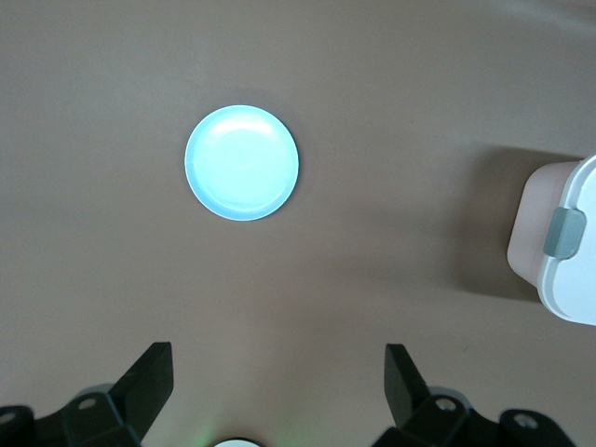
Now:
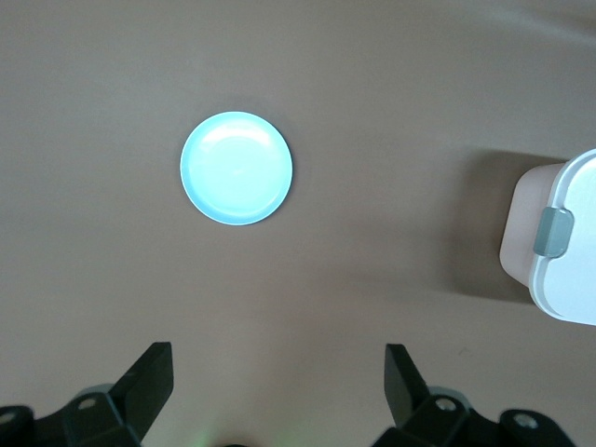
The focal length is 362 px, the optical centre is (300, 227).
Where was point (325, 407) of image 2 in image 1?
[328, 402]
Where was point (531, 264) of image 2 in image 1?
[540, 265]
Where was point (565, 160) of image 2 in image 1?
[579, 159]
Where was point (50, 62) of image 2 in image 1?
[53, 53]
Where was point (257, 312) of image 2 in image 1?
[261, 307]
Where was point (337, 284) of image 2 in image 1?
[342, 280]
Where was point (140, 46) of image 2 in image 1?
[143, 36]
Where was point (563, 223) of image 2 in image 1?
[575, 225]
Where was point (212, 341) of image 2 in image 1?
[217, 335]
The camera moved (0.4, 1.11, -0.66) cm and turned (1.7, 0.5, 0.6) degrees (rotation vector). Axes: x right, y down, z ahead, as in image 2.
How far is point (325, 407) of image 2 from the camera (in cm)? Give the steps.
Match in image 1: (328, 402)
Lens distortion: small
With the camera's turn undone = (328, 402) rotated by (-1.7, -0.5, -0.6) degrees = (327, 415)
Disparity in y = 415 - 407 = 8 px, too small to triangulate
Estimated depth: about 69.0 cm
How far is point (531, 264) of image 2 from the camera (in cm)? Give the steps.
Match in image 1: (540, 265)
Lens distortion: small
With the camera's turn undone = (540, 265) rotated by (-1.7, -0.5, -0.6) degrees = (537, 273)
Disparity in y = 273 - 264 = 9 px, too small to triangulate
Estimated depth: about 50.8 cm
